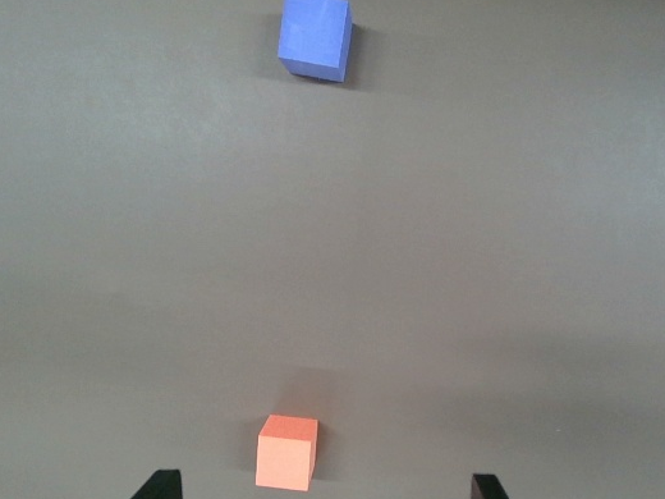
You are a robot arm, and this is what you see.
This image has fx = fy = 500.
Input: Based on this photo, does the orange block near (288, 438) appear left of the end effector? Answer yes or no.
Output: Yes.
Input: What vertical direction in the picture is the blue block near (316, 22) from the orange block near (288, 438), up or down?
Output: Up.
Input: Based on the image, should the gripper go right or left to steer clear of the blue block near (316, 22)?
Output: Right.
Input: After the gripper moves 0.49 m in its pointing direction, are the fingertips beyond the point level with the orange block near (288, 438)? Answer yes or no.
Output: Yes.
